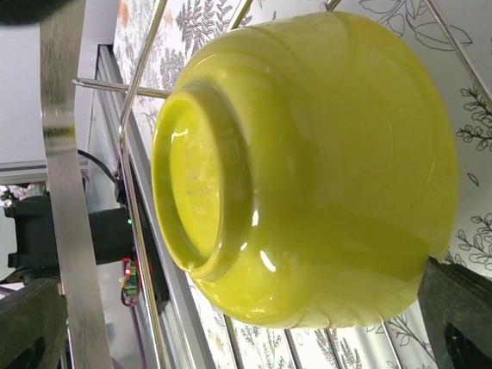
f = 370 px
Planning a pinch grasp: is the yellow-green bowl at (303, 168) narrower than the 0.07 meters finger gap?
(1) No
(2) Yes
1

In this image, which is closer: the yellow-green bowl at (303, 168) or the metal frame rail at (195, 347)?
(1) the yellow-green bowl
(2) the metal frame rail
1

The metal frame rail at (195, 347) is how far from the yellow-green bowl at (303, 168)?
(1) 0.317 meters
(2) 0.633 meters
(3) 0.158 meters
1

